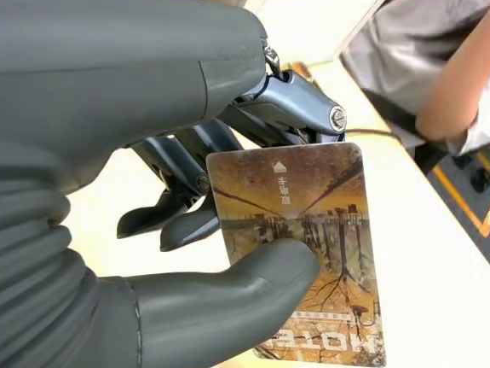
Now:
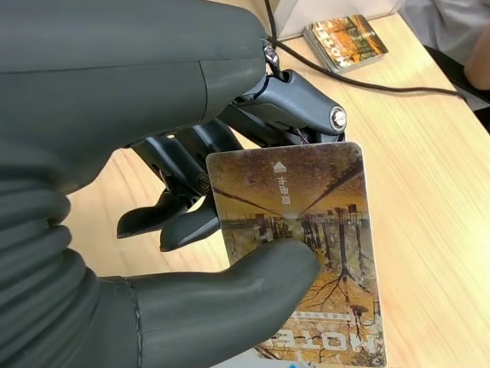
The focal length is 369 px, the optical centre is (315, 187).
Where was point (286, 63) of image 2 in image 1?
hidden
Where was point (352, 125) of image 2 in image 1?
hidden
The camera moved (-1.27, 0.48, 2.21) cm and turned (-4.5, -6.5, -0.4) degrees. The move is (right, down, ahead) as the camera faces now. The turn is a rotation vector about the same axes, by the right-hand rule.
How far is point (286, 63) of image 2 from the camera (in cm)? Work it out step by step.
Same point in image 1: hidden, so can't triangulate
Estimated depth: about 33.6 cm
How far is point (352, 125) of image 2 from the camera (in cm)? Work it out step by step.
Same point in image 1: hidden, so can't triangulate
Estimated depth: about 34.4 cm
